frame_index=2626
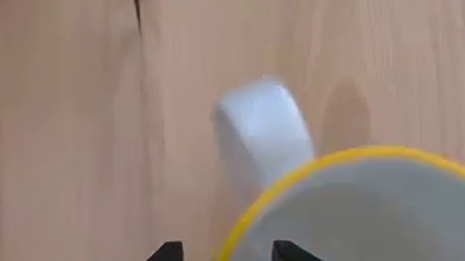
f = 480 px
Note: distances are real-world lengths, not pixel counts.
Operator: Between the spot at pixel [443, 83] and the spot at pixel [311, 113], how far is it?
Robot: 6.4 centimeters.
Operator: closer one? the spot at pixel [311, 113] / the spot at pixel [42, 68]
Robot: The spot at pixel [311, 113].
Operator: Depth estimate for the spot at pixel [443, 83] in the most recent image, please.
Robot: 23.3 centimeters.
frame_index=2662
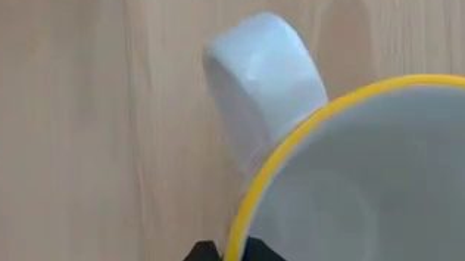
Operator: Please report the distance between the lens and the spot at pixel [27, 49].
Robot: 23.4 centimeters.
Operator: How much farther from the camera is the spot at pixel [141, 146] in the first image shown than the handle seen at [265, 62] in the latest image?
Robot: 15.3 centimeters.
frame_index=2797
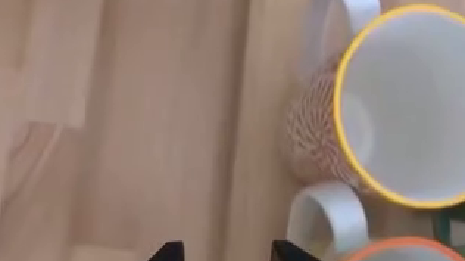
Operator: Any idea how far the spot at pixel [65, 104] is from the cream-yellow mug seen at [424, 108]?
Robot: 22.1 centimeters.
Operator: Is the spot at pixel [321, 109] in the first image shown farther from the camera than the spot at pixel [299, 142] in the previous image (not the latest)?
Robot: Yes.
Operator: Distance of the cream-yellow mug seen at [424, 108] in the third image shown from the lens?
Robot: 22.9 centimeters.
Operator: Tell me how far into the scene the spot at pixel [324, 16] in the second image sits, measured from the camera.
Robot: 20.5 centimeters.
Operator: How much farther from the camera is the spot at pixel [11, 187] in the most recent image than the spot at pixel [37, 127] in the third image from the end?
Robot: 5.0 centimeters.
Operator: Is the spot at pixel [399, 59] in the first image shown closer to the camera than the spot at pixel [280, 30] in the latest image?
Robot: Yes.
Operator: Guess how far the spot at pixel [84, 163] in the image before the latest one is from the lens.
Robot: 23.2 centimeters.
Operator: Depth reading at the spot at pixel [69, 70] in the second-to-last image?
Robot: 23.6 centimeters.
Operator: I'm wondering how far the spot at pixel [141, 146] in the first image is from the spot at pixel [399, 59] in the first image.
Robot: 13.5 centimeters.
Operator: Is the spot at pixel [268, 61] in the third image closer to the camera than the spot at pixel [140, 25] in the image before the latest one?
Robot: No.
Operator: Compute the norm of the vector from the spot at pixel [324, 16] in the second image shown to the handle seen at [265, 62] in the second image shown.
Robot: 11.0 centimeters.
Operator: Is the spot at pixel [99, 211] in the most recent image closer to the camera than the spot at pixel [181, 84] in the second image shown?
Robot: No.
